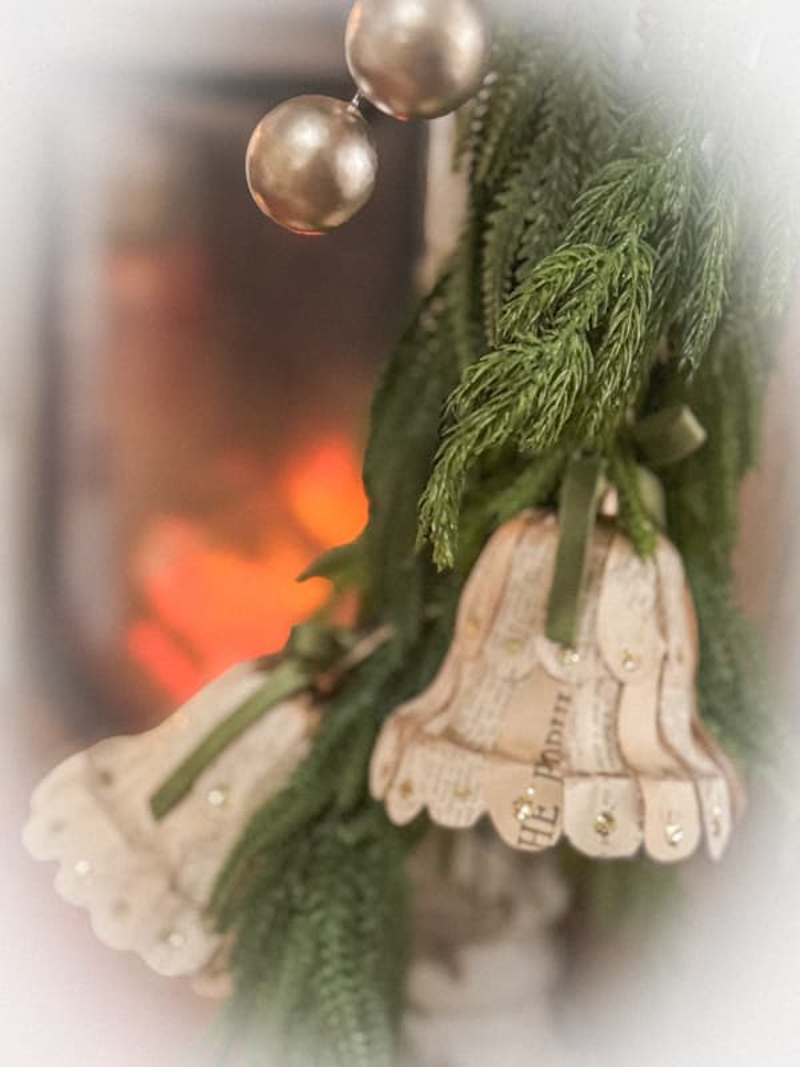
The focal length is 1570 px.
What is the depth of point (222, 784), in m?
0.551
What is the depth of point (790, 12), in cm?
43.6
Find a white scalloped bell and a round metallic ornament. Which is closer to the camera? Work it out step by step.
White scalloped bell: pixel (566, 711), depth ≈ 46.9 cm
Round metallic ornament: pixel (311, 163), depth ≈ 40.9 cm
Comparison: 40.9 < 46.9
Closer to the camera: round metallic ornament
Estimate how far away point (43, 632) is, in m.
0.667
